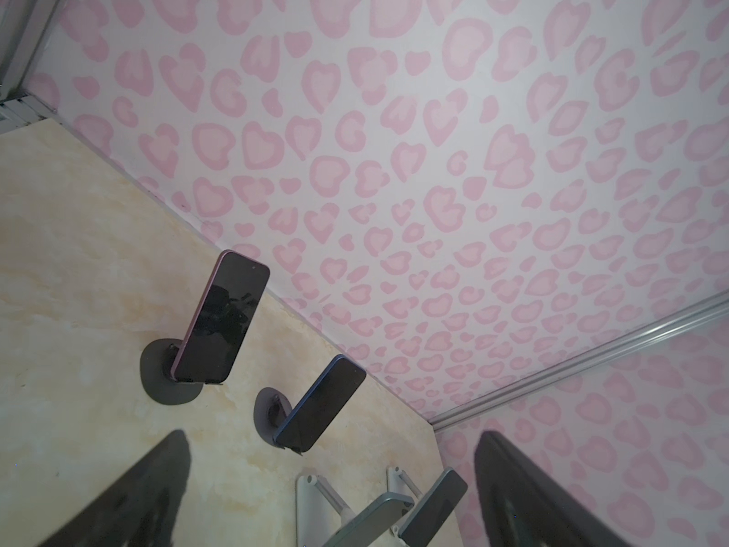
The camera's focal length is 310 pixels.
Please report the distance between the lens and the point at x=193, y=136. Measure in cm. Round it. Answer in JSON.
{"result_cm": 47}

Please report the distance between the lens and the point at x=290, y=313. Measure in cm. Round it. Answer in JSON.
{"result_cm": 65}

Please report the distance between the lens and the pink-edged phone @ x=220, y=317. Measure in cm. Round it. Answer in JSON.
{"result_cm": 34}

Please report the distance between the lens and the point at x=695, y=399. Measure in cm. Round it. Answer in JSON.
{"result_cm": 75}

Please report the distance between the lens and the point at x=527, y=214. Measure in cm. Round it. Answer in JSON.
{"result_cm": 64}

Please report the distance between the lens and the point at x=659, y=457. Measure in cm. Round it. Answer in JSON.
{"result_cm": 73}

